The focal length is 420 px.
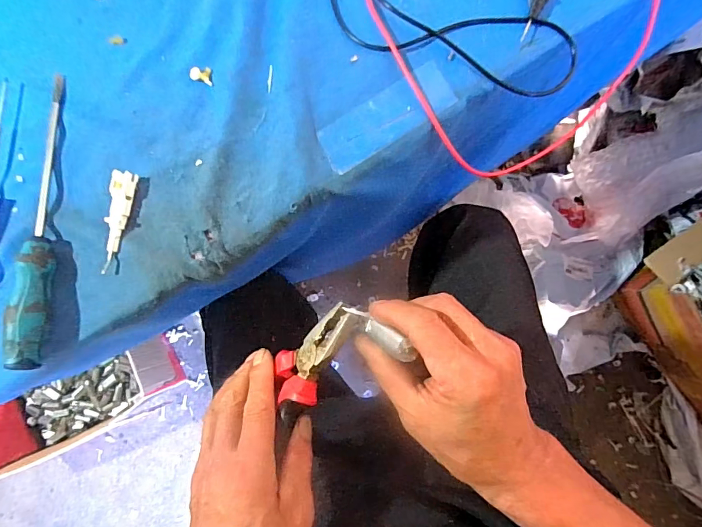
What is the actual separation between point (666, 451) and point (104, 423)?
1245 millimetres

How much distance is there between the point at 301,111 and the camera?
0.356m

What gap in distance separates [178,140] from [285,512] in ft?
0.991

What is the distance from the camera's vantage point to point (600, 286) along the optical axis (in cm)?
87.7

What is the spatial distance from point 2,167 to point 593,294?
952 mm

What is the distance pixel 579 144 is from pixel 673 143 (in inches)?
6.01

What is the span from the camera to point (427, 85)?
35.5 centimetres

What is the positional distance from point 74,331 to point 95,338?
1.7 centimetres

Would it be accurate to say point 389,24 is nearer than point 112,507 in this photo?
Yes

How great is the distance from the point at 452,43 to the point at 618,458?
0.942 meters

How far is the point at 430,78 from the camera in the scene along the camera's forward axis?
35.5cm

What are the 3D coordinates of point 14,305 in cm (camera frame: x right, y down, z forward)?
(-26.7, 3.3, 32.8)

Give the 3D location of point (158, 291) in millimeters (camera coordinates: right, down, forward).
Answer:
(-163, 24, 351)

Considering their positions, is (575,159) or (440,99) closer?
(440,99)

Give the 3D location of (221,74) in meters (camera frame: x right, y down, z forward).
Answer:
(-0.111, -0.160, 0.364)

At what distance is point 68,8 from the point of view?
0.388 m

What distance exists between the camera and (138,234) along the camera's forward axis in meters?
0.356

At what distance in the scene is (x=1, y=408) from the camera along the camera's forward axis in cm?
89.8

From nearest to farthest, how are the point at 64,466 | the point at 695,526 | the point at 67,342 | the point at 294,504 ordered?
the point at 294,504 < the point at 67,342 < the point at 695,526 < the point at 64,466

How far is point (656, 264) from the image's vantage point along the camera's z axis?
0.747m

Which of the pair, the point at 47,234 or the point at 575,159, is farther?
the point at 575,159

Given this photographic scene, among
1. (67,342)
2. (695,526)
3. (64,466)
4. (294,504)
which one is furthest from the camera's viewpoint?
(64,466)

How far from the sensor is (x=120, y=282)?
35.7cm
